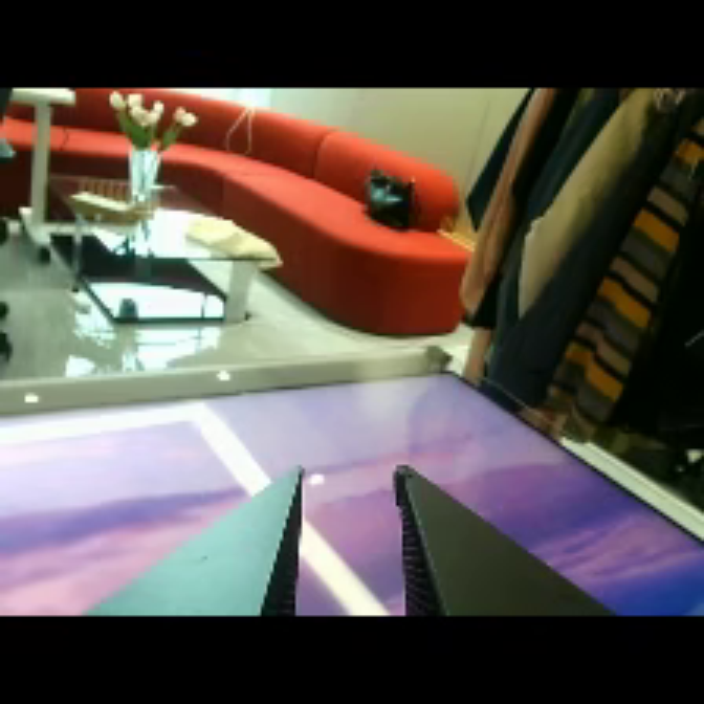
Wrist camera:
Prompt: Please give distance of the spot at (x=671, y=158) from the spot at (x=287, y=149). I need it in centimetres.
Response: 259.7

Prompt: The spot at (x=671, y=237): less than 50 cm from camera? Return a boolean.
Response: false

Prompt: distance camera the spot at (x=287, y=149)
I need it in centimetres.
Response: 349.7

